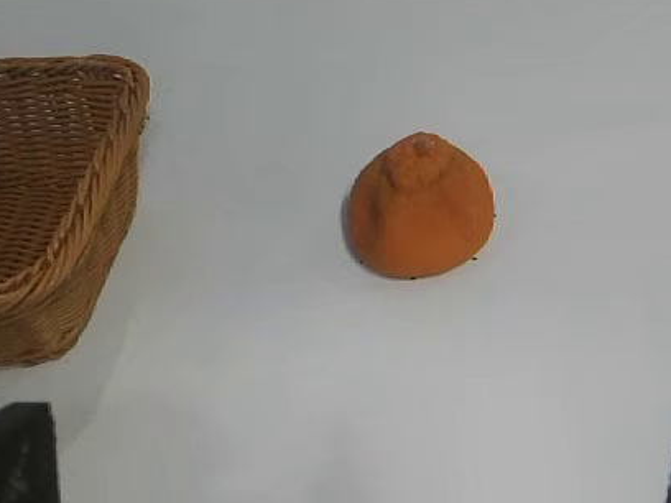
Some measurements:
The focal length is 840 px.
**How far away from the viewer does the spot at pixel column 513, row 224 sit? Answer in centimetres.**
48.9 centimetres

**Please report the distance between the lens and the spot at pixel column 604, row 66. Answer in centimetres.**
58.7 centimetres

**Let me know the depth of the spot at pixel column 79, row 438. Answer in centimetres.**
42.0 centimetres

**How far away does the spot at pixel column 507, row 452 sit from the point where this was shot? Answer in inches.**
15.3 inches

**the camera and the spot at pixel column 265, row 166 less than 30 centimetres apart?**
nope

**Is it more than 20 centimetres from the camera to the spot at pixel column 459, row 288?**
yep

